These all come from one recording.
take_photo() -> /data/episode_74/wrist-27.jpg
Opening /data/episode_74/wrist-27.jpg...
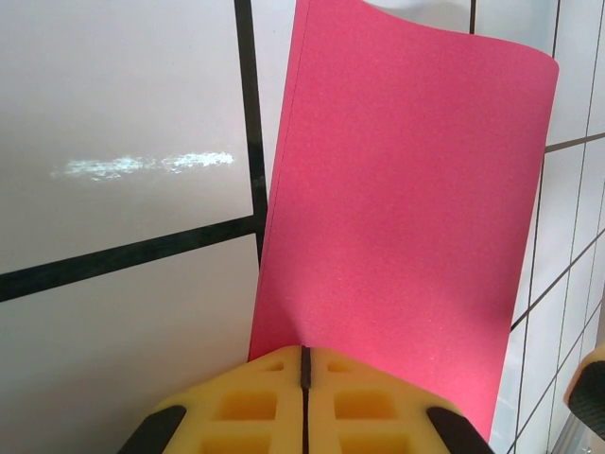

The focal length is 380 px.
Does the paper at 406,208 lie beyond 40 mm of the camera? yes
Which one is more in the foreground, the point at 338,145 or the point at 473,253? the point at 338,145
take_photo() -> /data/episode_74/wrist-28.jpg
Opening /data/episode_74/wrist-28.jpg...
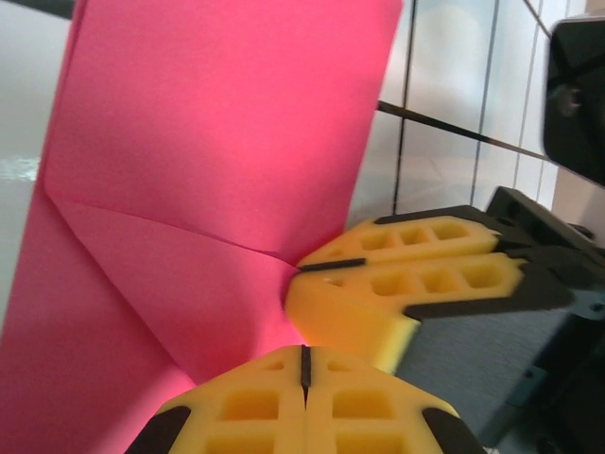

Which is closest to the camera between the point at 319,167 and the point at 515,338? the point at 515,338
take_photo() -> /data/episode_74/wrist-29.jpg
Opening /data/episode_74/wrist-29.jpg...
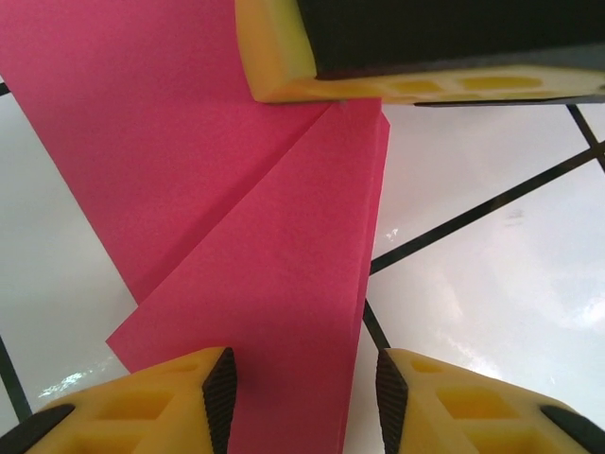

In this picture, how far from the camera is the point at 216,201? 116 mm
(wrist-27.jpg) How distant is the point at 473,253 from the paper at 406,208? 29 mm
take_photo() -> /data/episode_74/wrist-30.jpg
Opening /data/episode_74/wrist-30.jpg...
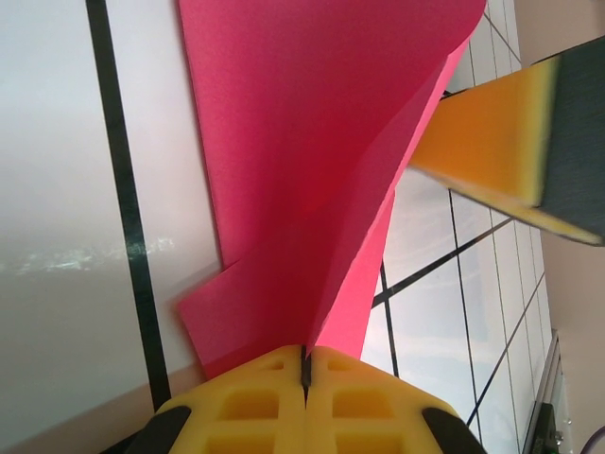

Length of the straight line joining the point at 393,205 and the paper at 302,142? 81 mm
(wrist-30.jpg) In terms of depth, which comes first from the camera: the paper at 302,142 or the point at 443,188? the paper at 302,142
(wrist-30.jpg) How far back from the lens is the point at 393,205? 166 mm
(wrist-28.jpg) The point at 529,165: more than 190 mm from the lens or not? yes
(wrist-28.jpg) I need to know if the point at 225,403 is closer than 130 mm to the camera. yes
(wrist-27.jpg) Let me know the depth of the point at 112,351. 64 mm
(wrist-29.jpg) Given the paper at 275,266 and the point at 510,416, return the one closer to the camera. the point at 510,416
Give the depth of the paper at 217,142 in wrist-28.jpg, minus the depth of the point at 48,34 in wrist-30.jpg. 30 mm
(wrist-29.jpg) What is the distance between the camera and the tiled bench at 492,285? 121 mm
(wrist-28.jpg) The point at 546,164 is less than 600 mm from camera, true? yes
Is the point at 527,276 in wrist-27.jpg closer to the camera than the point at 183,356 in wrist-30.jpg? no
